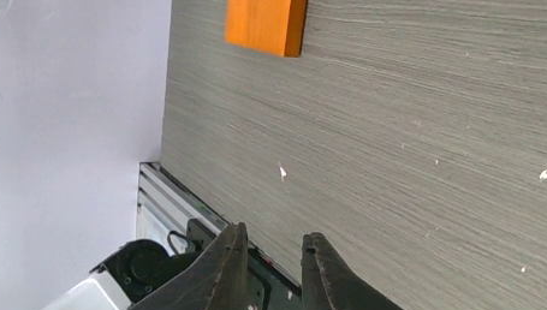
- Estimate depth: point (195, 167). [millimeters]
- Roughly 715 mm from the viewpoint.
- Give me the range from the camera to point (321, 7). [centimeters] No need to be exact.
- 48 cm.
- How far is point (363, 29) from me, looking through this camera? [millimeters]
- It's roughly 434 mm from the lens.
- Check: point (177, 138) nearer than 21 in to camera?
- no
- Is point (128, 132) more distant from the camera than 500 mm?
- yes
